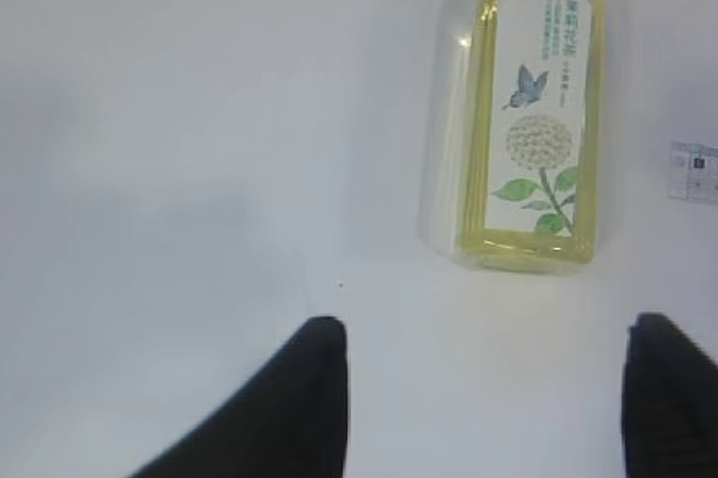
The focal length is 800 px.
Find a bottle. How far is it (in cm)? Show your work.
Pixel: (531, 177)
Edge pixels: (474, 60), (601, 66)
Span in pixels = √((601 - 474)² + (66 - 60)²) = 127 px
True span ≈ 5.8 cm
Depth = focal length · true span / span in pixels = 800 · 5.8 / 127 = 36.5 cm
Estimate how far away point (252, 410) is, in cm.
8.9
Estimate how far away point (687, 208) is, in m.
0.406
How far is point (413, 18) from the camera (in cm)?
42.0
